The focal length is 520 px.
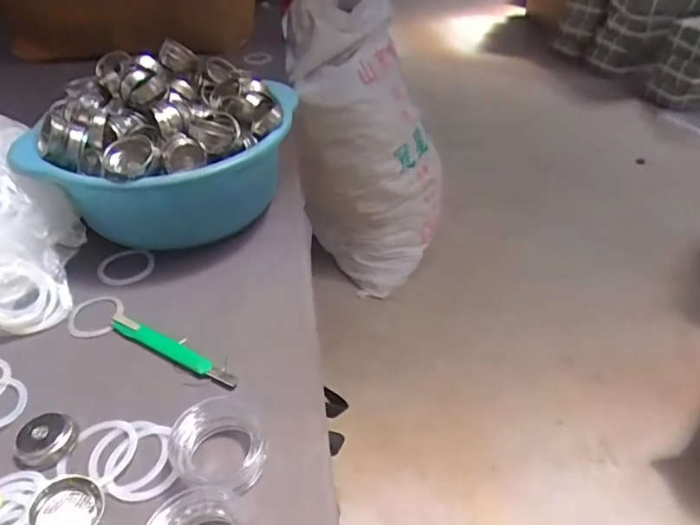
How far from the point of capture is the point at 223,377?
445 mm

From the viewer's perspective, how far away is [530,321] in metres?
1.37

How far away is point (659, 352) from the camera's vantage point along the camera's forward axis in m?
1.35

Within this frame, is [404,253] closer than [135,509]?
No

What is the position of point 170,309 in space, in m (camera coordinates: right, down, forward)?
(-0.187, 0.049, 0.536)

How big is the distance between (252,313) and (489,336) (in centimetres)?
96.3

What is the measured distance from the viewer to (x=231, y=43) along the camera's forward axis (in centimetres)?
117.0

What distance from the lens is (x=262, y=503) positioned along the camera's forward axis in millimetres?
362

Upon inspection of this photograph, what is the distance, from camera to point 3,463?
0.39m

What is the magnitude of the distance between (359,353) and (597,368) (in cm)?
59.8

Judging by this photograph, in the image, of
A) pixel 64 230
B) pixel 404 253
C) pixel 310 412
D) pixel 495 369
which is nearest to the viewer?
pixel 310 412

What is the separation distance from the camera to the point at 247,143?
54.6 cm

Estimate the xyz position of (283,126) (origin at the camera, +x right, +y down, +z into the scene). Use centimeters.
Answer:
(-7.3, -15.0, 56.8)

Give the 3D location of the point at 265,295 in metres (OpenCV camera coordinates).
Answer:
(-0.089, 0.035, 0.543)

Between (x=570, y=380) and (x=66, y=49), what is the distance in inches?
53.27

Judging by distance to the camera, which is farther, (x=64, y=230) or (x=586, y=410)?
(x=586, y=410)

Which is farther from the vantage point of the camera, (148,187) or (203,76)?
(203,76)

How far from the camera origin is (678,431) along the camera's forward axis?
1.19 metres

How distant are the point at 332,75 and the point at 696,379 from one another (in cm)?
115.7

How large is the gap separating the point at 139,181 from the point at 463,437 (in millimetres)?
947

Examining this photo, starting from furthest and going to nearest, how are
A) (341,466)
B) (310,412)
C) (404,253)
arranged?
(404,253), (341,466), (310,412)

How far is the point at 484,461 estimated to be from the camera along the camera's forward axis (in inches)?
44.11

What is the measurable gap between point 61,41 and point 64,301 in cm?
78.2
